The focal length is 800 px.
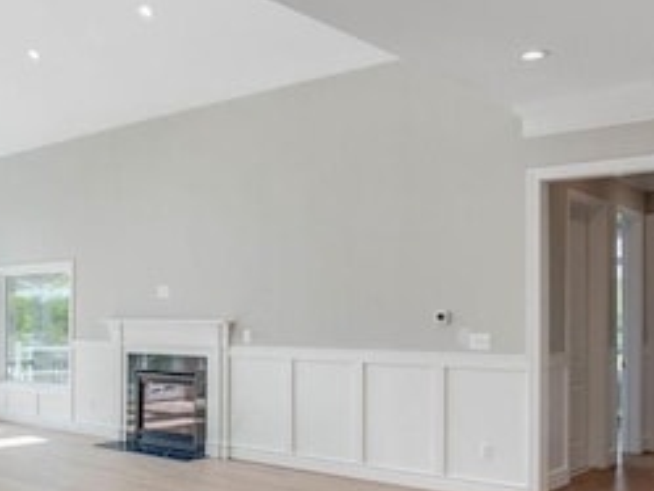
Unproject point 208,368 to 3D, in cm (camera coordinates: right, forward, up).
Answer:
(-113, 740, -117)

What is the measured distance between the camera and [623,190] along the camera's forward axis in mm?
8167

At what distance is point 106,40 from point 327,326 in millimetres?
3249

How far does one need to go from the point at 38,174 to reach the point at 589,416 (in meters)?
6.32

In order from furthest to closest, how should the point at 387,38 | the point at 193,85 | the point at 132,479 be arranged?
1. the point at 193,85
2. the point at 132,479
3. the point at 387,38

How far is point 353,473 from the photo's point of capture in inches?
257

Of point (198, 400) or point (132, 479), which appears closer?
point (132, 479)

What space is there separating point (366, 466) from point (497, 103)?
2.91m

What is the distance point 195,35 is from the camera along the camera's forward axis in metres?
6.79

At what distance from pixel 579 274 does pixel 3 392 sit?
21.4 ft

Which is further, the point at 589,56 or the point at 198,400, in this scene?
the point at 198,400

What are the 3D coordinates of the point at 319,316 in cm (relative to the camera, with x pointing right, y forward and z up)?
(-11, 681, -61)

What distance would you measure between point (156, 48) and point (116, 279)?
2.52 metres

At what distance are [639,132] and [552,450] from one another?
94.9 inches

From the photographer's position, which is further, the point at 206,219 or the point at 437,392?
the point at 206,219

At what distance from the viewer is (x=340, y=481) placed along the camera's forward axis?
6.38 metres

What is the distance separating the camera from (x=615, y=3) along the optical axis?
13.6 feet

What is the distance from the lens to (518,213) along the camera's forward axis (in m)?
6.04

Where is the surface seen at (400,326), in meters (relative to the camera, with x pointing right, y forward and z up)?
(0.52, 6.42, -0.65)

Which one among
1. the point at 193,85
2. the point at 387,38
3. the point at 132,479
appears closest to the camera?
the point at 387,38

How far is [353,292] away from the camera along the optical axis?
6.66 metres

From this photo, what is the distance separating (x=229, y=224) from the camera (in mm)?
7395

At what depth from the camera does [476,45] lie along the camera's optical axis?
4614 mm
